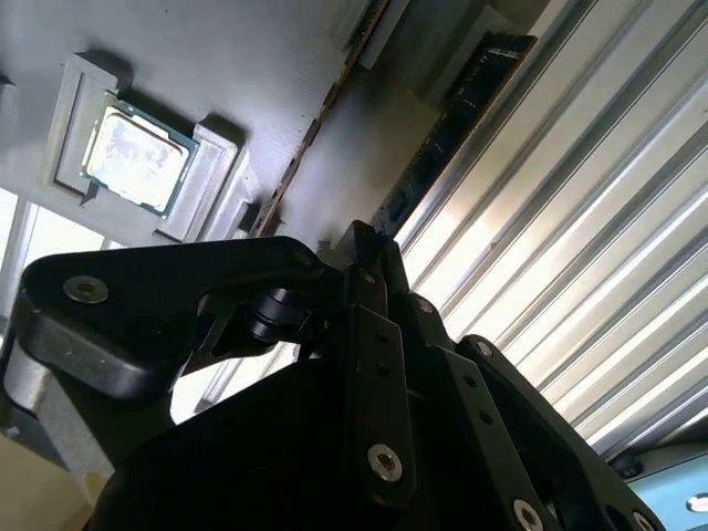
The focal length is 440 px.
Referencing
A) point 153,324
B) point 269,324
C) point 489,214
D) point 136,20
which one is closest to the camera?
point 153,324

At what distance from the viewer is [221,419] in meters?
0.069

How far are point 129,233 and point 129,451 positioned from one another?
0.506 feet

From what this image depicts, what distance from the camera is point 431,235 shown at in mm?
204

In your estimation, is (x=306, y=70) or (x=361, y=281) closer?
(x=361, y=281)

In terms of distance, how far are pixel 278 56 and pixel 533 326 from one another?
178 millimetres

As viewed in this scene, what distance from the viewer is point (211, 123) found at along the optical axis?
0.558 ft

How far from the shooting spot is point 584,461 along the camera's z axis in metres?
0.083

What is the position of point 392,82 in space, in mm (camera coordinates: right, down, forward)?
(15, -70, 167)

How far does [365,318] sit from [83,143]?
14.2cm

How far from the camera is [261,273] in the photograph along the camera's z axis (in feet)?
0.321

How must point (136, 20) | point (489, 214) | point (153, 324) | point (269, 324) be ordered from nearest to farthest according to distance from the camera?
1. point (153, 324)
2. point (269, 324)
3. point (136, 20)
4. point (489, 214)

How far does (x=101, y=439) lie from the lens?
0.061 meters

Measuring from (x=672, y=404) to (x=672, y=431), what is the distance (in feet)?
0.083

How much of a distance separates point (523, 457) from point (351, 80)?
0.456ft

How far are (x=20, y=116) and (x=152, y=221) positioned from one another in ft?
0.204

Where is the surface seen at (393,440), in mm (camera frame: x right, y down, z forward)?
(6, 27, 66)

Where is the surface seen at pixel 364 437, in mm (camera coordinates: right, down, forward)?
(2, 25, 64)

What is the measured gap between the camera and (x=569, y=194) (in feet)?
0.636

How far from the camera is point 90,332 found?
0.216 ft

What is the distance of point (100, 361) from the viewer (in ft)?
0.215

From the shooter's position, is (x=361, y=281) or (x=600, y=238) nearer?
(x=361, y=281)
